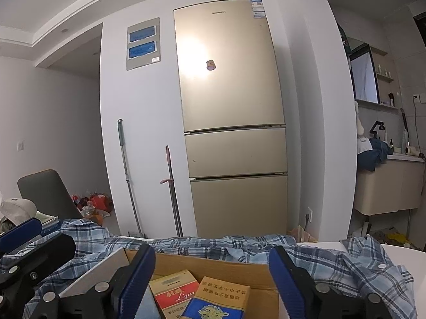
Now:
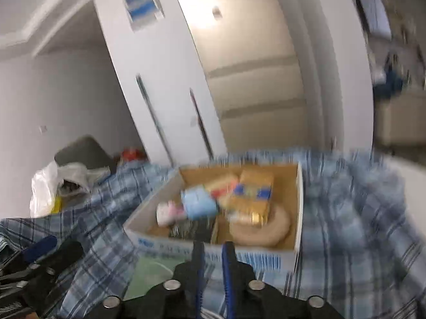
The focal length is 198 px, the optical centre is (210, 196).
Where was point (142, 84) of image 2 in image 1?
[121, 130]
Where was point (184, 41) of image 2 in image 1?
[172, 91]
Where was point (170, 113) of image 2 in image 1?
[143, 166]
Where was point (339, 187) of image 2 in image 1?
hidden
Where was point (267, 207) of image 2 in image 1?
out of view
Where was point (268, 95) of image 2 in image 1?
[247, 162]
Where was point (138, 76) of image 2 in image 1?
[120, 120]
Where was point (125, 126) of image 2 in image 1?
[99, 170]
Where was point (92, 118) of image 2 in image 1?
[69, 152]
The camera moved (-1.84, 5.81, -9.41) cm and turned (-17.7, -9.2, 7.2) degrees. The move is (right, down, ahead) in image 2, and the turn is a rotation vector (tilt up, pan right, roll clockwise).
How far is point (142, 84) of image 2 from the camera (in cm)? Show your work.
Match in image 1: (121, 130)
Lens distortion: too large to triangulate
Depth by eye ≈ 150.3 cm
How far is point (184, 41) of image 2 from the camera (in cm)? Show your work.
Match in image 1: (172, 91)
Lens distortion: too large to triangulate
Depth by eye ≈ 120.8 cm
